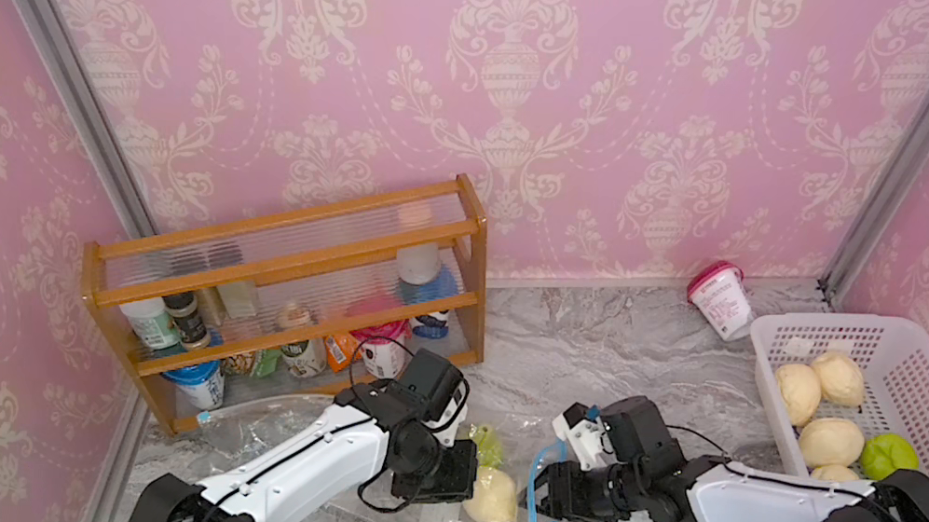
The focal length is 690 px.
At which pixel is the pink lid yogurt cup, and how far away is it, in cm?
(719, 291), 112.6 cm
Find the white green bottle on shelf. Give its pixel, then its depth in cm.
(150, 319), 89.9 cm
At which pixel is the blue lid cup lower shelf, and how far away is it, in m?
(201, 387), 0.988 m
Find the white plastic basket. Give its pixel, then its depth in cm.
(908, 393), 102.9 cm
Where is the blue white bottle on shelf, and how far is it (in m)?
(424, 277), 1.017 m
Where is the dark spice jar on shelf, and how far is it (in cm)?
(185, 310), 89.1 cm
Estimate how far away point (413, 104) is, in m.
0.99
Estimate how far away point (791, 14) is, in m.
0.89
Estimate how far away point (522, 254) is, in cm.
121.3
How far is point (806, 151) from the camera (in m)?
1.05
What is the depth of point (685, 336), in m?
1.16
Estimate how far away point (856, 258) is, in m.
1.18
